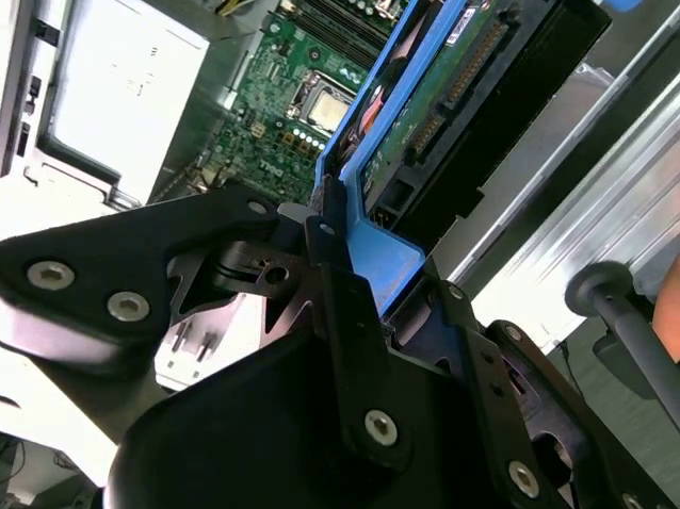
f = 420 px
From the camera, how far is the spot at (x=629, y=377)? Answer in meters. Approx. 0.753m
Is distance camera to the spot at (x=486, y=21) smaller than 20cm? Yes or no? Yes
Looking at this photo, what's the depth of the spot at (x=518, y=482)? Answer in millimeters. Approx. 68mm
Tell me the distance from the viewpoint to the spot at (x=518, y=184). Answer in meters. Approx. 0.313m
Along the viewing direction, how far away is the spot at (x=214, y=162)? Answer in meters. Approx. 0.446m
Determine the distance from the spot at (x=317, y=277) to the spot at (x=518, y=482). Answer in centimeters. Approx. 5.3cm
